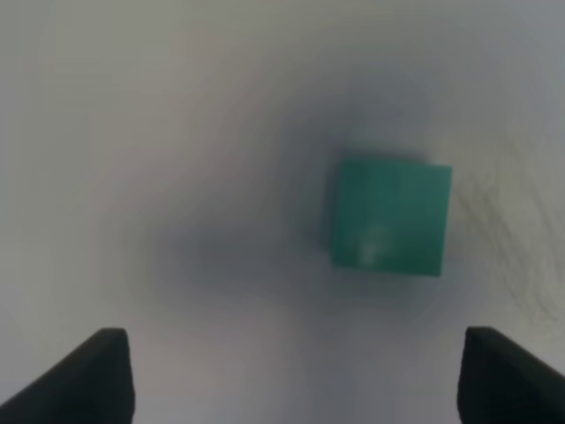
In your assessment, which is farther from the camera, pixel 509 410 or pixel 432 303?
pixel 432 303

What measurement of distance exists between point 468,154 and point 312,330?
104 millimetres

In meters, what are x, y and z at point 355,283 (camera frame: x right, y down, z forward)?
(0.030, 0.031, 0.240)

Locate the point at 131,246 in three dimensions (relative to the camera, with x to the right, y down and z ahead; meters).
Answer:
(-0.070, 0.014, 0.243)

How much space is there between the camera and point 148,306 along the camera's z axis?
0.24 m

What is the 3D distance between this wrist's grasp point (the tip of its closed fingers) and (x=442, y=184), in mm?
97

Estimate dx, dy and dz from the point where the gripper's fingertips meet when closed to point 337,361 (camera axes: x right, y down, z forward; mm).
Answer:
(19, 36, 118)

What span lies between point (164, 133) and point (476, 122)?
0.14m

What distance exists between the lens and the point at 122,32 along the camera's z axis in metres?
0.24

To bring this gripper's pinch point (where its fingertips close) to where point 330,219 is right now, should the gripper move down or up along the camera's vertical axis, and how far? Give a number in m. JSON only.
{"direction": "up", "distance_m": 0.028}

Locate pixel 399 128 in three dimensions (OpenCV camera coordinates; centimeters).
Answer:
(5.0, -3.9, 23.8)

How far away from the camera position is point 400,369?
24.0 cm

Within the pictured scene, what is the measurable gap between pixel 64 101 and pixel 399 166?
0.505 feet

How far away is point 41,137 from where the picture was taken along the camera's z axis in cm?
24.5

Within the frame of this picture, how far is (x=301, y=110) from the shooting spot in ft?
0.79

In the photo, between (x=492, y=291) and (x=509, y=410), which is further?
(x=492, y=291)

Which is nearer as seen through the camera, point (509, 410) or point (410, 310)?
point (509, 410)

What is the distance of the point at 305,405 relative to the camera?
24.3 centimetres

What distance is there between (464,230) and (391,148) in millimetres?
48

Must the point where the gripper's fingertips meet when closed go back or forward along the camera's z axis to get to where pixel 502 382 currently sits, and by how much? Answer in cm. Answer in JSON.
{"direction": "back", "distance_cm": 2.1}

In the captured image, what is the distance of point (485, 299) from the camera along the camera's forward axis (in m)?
0.24

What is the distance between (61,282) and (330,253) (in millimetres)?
123

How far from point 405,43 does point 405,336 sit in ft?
0.43

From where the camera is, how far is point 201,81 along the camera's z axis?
0.24 meters

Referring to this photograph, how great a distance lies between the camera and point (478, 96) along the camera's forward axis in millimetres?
237
